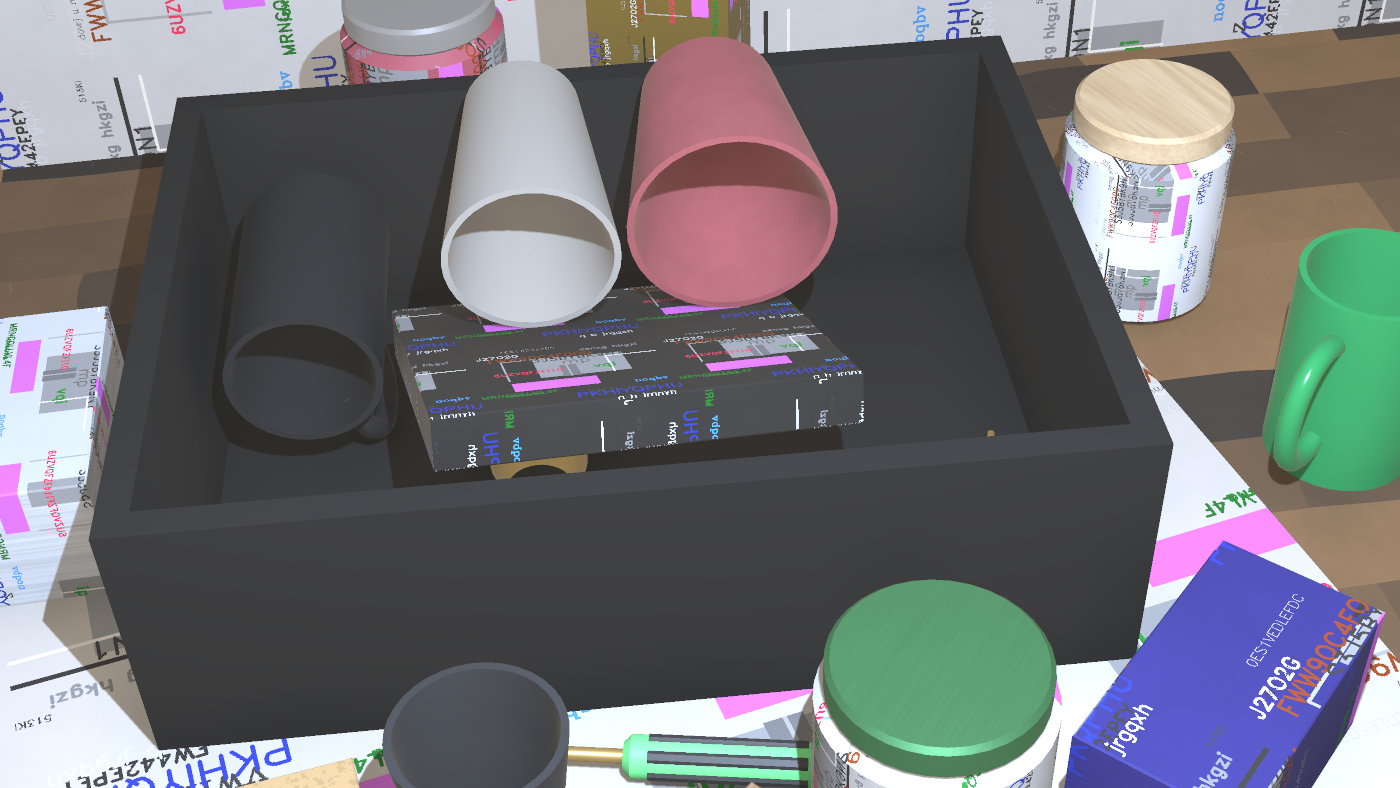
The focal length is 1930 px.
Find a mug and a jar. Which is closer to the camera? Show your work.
Mug: at (1340, 365), depth ~ 82.8 cm
Jar: at (935, 693), depth ~ 65.4 cm
Depths: 65.4 < 82.8
Closer: jar
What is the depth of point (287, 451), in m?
0.905
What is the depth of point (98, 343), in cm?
87.1
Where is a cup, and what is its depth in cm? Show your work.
Location: (724, 193)
Edges: (653, 64), (770, 298)
Span in pixels = sqrt((770 - 653)**2 + (298 - 64)**2) = 262 px
Actual span ~ 12.1 cm
Distance from the camera = focal length * actual span / span in pixels = 1930 * 12.1 / 262 = 89.1 cm
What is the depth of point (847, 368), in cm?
78.2
